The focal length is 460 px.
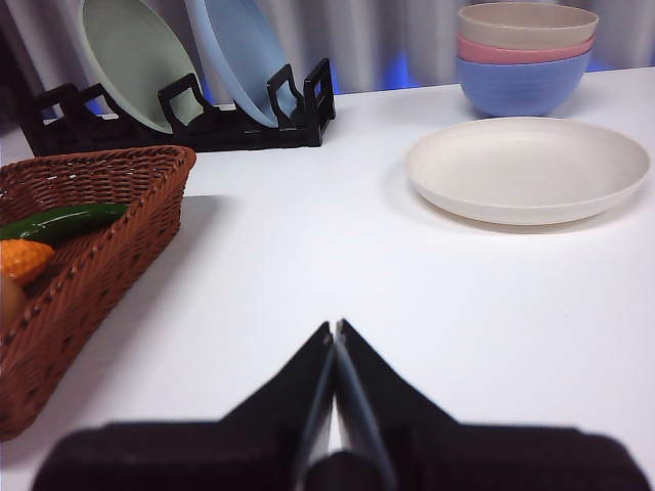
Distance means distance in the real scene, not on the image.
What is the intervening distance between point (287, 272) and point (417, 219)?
0.12m

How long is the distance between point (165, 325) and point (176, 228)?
12.5 cm

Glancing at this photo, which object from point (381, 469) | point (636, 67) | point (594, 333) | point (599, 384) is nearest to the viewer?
point (381, 469)

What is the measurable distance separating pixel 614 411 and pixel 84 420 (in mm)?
278

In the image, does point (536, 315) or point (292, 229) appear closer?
point (536, 315)

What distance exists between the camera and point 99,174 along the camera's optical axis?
43.6cm

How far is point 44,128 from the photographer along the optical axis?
2.099 feet

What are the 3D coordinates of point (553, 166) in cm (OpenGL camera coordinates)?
(20.5, 7.4, -43.8)

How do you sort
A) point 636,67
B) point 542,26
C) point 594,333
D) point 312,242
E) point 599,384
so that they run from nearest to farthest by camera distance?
point 599,384, point 594,333, point 312,242, point 542,26, point 636,67

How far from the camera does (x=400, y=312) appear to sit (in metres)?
0.30

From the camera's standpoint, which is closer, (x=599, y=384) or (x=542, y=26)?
(x=599, y=384)

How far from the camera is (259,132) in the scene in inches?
22.81

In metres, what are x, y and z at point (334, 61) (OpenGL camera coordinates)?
(-0.002, 0.297, -0.753)

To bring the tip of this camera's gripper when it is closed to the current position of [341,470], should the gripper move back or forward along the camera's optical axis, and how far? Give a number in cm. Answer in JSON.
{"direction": "back", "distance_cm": 2.3}

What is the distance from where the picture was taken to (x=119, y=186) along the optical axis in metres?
0.44

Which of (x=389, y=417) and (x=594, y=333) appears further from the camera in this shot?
(x=594, y=333)

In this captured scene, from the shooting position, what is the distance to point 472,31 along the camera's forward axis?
501 mm

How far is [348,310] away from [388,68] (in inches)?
21.77

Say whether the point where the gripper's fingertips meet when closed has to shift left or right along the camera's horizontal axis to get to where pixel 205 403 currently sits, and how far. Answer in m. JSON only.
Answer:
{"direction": "left", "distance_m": 0.073}

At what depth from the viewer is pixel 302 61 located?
0.76 m

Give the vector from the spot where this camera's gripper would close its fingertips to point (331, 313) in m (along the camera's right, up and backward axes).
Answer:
(-0.003, -0.021, -0.174)

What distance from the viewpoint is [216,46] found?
1.612 ft

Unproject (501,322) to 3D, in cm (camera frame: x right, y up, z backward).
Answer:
(10.1, -4.8, -28.2)

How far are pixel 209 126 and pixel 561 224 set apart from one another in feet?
1.52

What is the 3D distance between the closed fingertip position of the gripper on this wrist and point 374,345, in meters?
0.15

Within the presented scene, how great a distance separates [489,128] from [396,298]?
0.886 ft

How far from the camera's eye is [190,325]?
12.40 inches
